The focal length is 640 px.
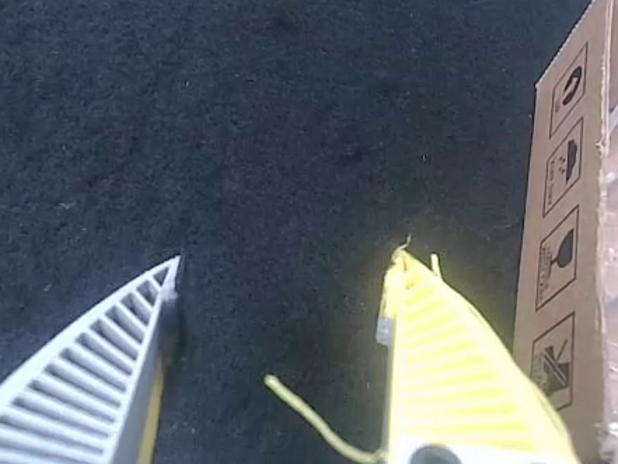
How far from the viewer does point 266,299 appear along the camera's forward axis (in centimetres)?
19.0

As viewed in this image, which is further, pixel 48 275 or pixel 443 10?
pixel 443 10

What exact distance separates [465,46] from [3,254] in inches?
7.29

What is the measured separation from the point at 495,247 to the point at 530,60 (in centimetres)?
8.9

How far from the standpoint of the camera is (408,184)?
0.712 feet

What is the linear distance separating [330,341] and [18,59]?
14.3 centimetres

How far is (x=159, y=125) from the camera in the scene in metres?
0.21

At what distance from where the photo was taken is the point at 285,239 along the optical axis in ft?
0.66

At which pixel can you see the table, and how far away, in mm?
[110,24], 228 mm

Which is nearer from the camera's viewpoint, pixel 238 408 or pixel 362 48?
pixel 238 408

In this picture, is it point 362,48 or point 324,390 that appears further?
point 362,48

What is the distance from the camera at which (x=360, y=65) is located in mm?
240

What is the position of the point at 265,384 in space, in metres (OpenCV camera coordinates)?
(-0.012, 0.042, 0.178)

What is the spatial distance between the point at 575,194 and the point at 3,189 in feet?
0.55

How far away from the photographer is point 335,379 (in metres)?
0.18

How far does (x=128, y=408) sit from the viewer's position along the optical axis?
8.2 centimetres

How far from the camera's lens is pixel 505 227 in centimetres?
21.5

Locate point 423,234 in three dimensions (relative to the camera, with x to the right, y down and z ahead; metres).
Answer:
(0.037, 0.001, 0.209)
